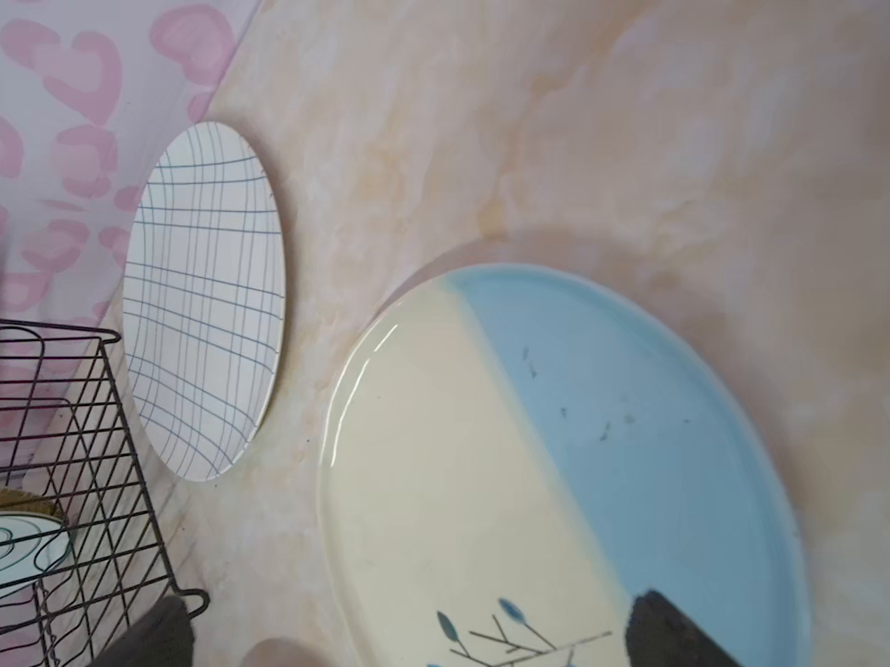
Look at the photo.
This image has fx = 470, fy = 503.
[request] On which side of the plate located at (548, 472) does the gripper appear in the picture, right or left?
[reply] left
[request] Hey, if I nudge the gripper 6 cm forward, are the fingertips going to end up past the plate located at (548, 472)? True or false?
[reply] false
